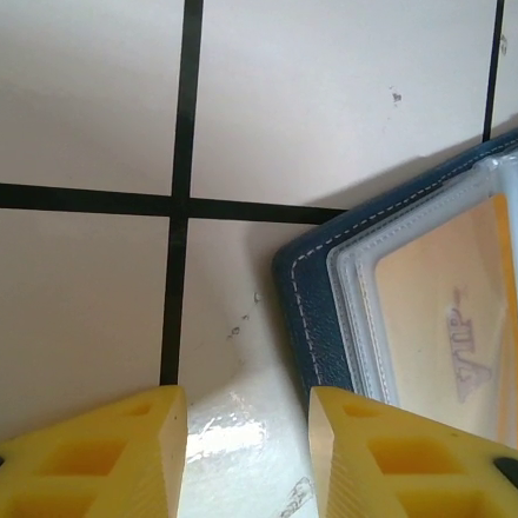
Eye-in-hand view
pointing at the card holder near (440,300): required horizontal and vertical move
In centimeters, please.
Right: 5.1 cm and up: 0.4 cm
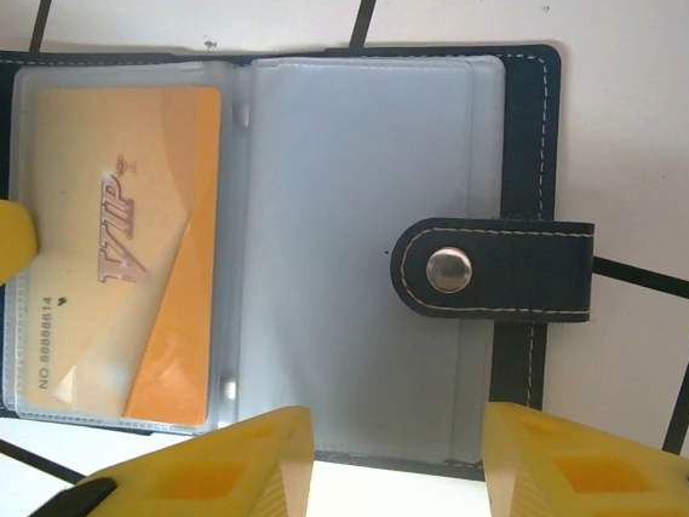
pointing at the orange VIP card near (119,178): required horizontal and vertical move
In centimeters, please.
Left: 7.4 cm and up: 3.4 cm
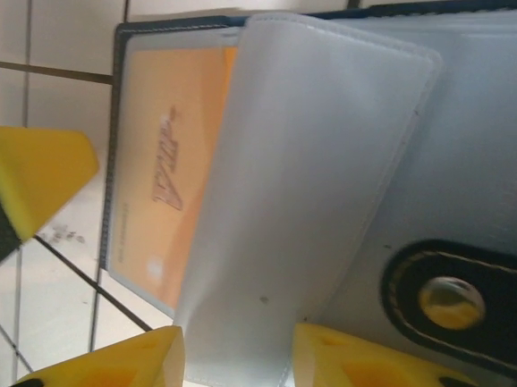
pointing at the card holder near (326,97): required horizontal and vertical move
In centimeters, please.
Right: 1.9 cm and up: 6.0 cm
